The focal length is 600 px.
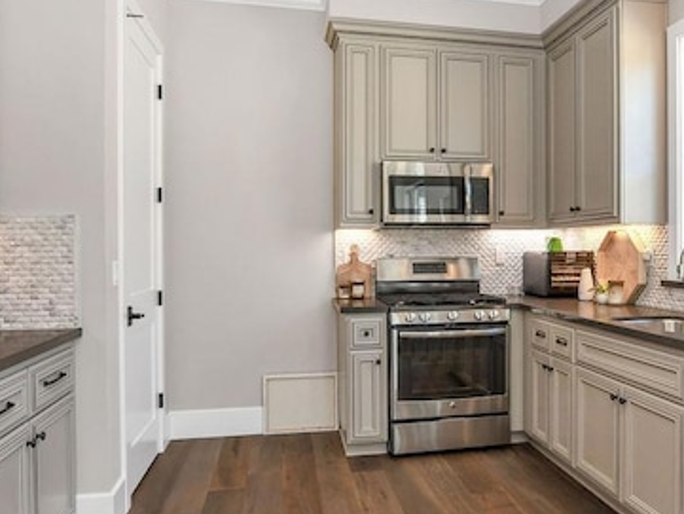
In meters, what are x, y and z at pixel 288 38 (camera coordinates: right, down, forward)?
(-0.34, -1.50, 4.18)

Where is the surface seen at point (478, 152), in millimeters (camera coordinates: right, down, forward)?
(934, -709, 3955)

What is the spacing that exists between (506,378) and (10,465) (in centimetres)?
259

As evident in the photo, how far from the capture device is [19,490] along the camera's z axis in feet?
7.44

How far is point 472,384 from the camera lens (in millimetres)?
3670

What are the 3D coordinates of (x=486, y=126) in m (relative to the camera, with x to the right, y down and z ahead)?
(0.99, -0.89, 3.96)

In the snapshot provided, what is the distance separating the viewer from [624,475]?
2537mm

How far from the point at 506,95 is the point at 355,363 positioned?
207 cm

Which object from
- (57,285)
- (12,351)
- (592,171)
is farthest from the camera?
(592,171)

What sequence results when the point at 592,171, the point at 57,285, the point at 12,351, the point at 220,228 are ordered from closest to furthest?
the point at 12,351 < the point at 57,285 < the point at 592,171 < the point at 220,228

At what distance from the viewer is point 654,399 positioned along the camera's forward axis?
7.58 ft

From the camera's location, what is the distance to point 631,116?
312cm

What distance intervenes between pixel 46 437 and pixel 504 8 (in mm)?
3592

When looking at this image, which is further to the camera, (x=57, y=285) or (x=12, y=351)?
(x=57, y=285)

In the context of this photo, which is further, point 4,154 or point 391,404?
point 391,404

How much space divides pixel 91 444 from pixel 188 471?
0.87 metres

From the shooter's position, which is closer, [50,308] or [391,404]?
[50,308]

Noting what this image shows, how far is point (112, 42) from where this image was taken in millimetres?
2871

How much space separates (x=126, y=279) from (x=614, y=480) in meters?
2.52

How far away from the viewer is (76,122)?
2.78 m

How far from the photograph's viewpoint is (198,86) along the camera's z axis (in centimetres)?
414

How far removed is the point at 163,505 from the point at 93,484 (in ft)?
1.40

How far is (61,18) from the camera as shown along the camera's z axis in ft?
9.10
